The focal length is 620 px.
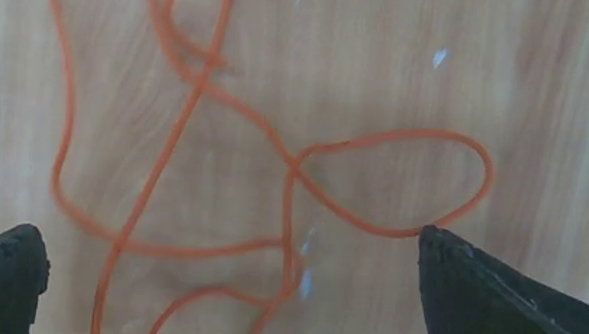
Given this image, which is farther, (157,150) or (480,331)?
(157,150)

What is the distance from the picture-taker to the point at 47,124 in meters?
0.157

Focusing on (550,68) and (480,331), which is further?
(550,68)

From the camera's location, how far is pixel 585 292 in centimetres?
18.2

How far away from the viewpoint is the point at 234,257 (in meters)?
0.169

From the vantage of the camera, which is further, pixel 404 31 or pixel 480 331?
pixel 404 31

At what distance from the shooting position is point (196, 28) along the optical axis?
0.155 meters

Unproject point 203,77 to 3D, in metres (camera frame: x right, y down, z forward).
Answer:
(-0.023, -0.023, 0.158)

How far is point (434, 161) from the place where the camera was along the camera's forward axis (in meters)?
0.169

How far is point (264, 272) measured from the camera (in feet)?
0.562

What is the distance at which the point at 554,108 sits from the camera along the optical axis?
0.555 ft

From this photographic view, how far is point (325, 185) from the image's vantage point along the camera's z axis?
16.8 cm

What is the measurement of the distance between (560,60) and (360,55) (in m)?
0.053

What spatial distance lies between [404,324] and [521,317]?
88mm

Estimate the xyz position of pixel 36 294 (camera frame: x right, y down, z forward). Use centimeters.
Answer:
(-6.0, 2.9, 14.0)

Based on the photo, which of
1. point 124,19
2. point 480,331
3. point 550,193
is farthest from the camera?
point 550,193

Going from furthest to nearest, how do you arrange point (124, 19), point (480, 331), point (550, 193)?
point (550, 193)
point (124, 19)
point (480, 331)

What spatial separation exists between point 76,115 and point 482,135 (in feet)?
0.350

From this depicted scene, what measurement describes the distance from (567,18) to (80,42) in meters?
0.124

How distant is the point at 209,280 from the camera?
0.558 ft

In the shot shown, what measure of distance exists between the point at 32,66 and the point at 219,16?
0.161 feet

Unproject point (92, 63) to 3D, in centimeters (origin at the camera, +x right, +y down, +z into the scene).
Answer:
(-5.1, -2.6, 15.5)
